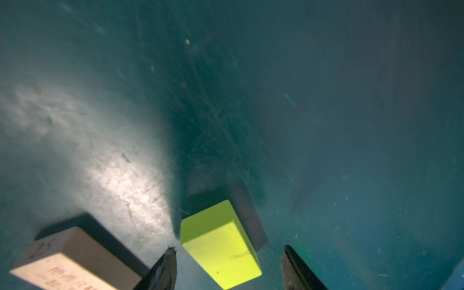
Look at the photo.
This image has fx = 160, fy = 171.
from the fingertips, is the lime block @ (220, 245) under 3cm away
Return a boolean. True
